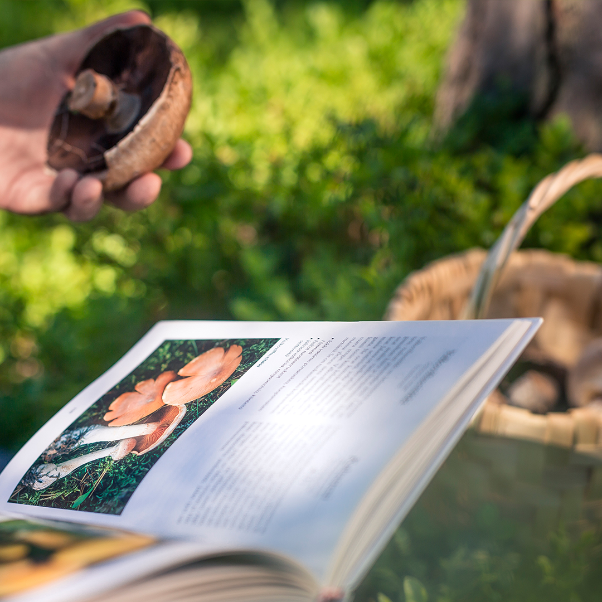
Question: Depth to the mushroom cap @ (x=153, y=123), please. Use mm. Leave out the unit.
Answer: 495

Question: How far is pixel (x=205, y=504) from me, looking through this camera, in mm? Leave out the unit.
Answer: 340

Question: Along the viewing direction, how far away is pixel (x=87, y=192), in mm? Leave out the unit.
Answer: 495

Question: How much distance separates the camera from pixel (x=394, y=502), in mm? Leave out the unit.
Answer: 325

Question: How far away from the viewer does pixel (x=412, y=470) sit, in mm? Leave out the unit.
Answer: 332

